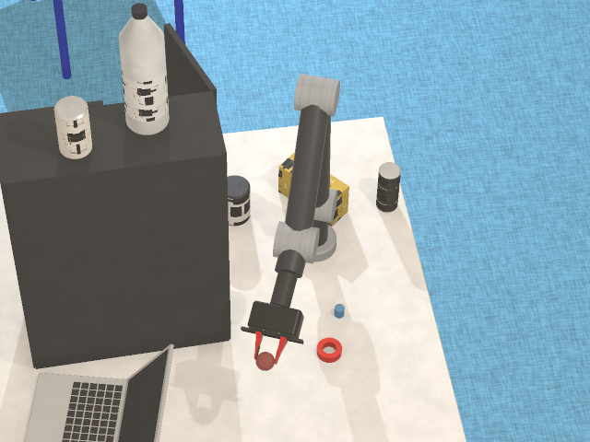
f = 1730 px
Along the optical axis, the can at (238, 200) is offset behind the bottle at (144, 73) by 75cm.
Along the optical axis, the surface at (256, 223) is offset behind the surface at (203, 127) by 68cm.
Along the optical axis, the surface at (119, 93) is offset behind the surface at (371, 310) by 139cm.
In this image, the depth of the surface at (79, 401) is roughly 385cm.
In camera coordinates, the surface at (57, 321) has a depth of 379cm.
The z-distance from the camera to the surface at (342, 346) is 397cm.
